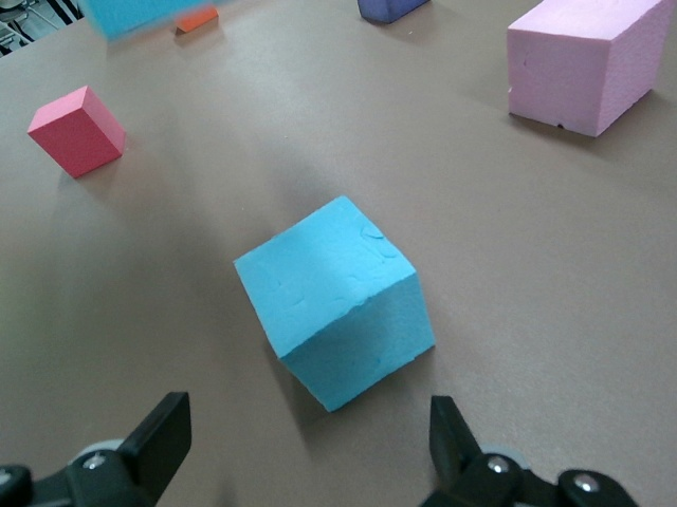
Please report the left/right offset of the blue block at (119,18) from the gripper. Roughly is fine. Answer: Left by 0.11 m
Compute the distance along the gripper's forward axis from the finger tips to the blue block at (119,18). Roughly is fine. Answer: 0.09 m
